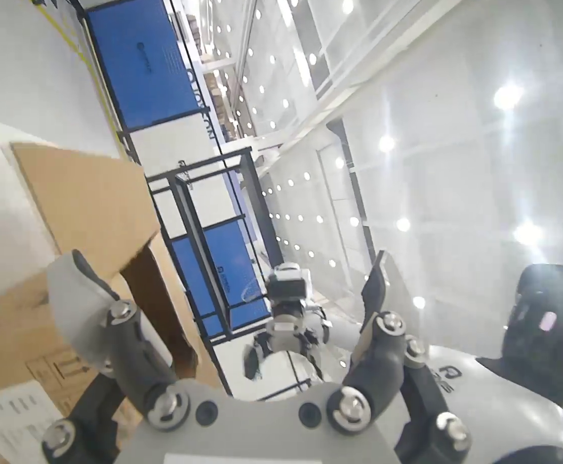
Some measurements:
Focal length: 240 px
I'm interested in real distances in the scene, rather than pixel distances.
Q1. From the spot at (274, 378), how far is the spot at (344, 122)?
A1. 5.60 m

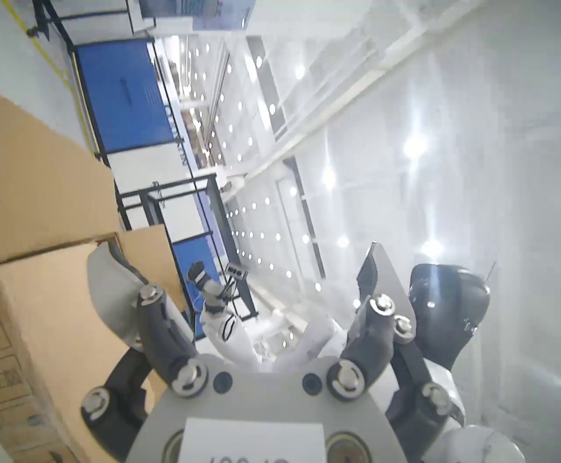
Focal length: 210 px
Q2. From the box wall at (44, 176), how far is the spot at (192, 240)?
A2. 2.96 m

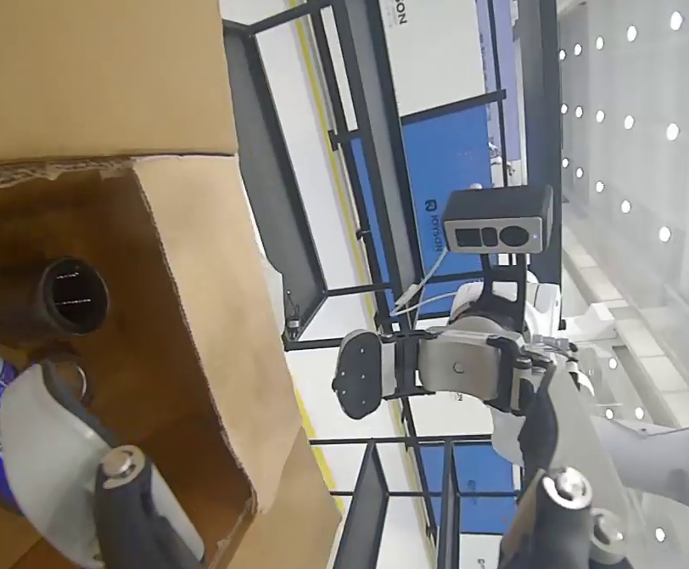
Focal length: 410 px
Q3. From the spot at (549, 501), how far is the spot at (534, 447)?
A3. 0.04 m

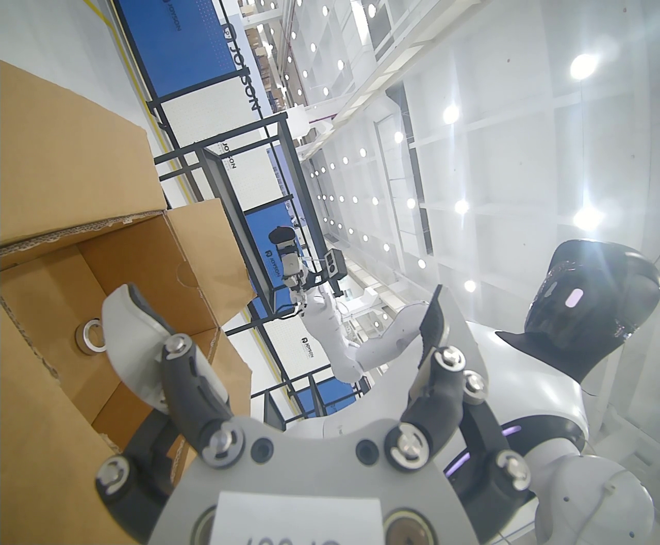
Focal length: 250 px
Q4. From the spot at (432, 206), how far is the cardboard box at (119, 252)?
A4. 6.01 m

